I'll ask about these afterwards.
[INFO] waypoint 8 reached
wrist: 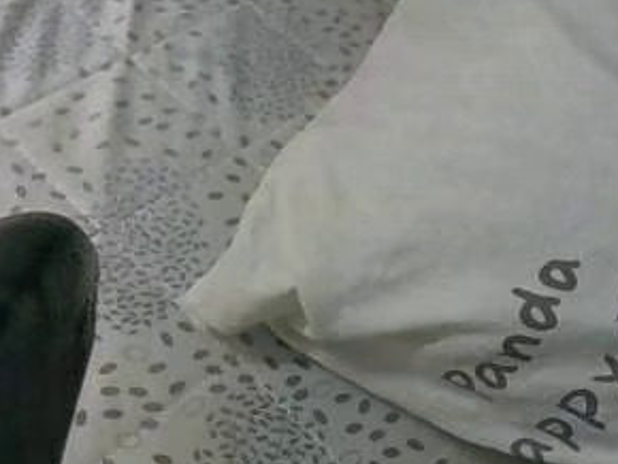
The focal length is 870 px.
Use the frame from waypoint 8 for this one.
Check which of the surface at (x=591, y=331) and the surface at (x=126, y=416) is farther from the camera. That would be the surface at (x=126, y=416).
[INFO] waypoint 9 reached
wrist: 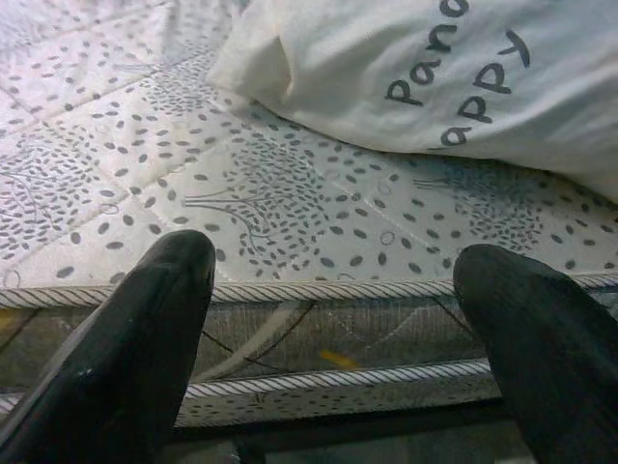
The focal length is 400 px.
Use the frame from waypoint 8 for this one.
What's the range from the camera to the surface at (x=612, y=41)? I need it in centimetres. I'd say 38.8 cm.
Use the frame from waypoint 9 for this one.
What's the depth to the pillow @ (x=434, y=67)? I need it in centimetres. 22.7 cm or so.
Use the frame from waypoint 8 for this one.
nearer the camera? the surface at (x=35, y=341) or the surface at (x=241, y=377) Going with the surface at (x=35, y=341).
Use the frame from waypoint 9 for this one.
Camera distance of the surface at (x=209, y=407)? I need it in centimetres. Depth: 29.1 cm.
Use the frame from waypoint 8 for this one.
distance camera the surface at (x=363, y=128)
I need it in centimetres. It's roughly 40.5 cm from the lens.
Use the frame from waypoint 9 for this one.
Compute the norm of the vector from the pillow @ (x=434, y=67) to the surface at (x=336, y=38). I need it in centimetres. Just about 6.0 cm.
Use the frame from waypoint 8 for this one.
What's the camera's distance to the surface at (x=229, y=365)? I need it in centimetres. 42.8 cm or so.
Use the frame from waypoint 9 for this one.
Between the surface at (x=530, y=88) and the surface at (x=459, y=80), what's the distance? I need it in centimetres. Straight line: 3.7 cm.
